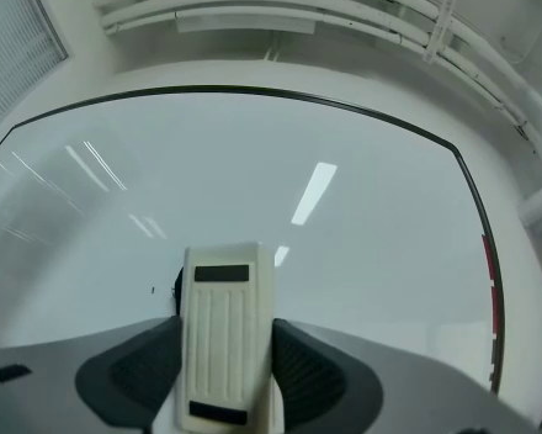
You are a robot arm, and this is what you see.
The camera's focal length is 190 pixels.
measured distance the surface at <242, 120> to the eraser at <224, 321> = 190 mm
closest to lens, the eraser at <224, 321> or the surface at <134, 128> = The eraser at <224, 321>
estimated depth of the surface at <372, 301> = 120 mm
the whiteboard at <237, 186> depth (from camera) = 147 mm
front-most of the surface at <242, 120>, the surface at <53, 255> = The surface at <53, 255>
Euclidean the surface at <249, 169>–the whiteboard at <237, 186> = 21 mm
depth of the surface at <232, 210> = 137 mm
